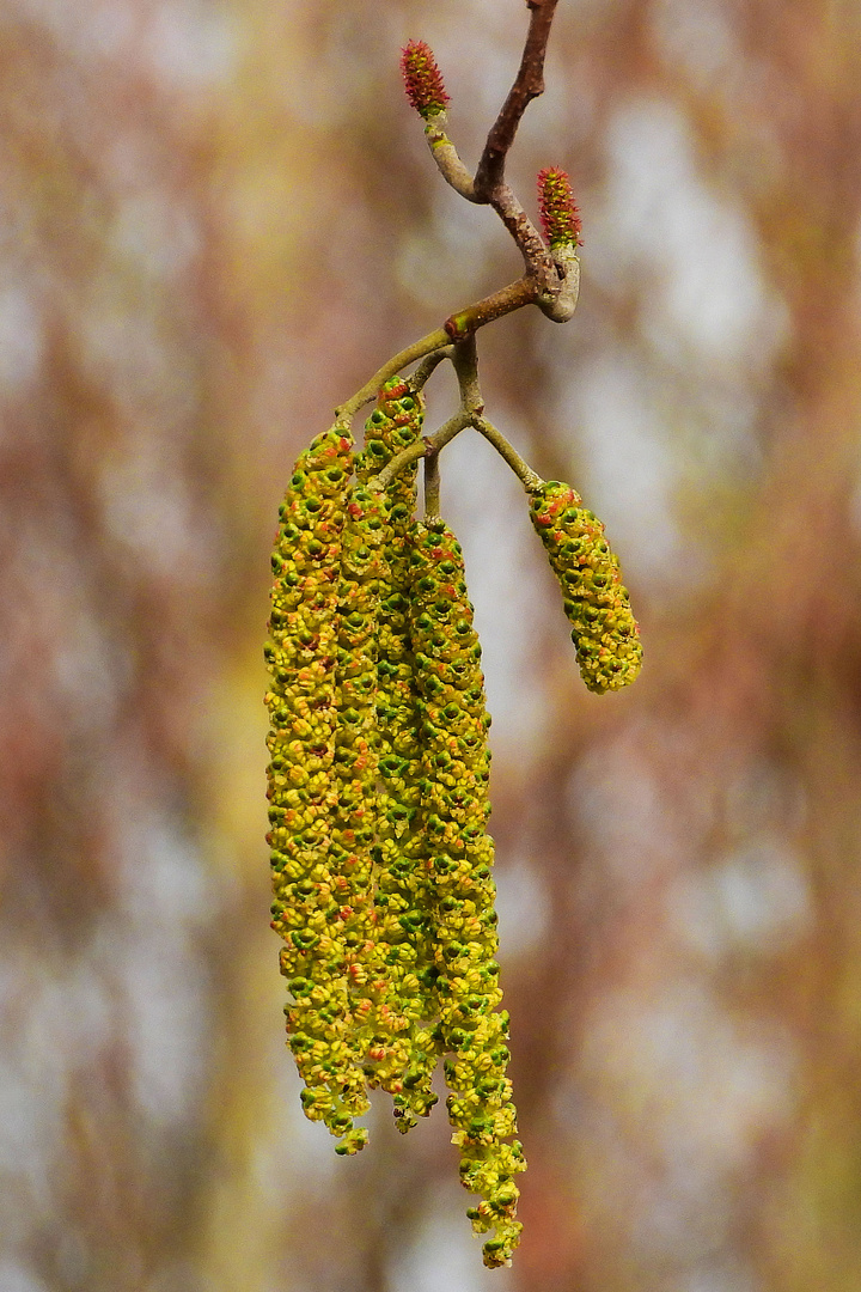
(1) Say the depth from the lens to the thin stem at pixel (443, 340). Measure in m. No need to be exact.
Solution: 0.21 meters.
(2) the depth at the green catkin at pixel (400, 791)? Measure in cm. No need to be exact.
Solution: 21 centimeters.
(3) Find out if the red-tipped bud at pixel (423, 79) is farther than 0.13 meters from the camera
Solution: Yep.
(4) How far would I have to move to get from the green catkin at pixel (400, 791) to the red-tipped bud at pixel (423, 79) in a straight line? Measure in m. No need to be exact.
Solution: 0.07 meters.
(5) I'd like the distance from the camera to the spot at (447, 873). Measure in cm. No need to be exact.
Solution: 21 centimeters.
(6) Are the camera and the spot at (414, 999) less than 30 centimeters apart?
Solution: Yep.
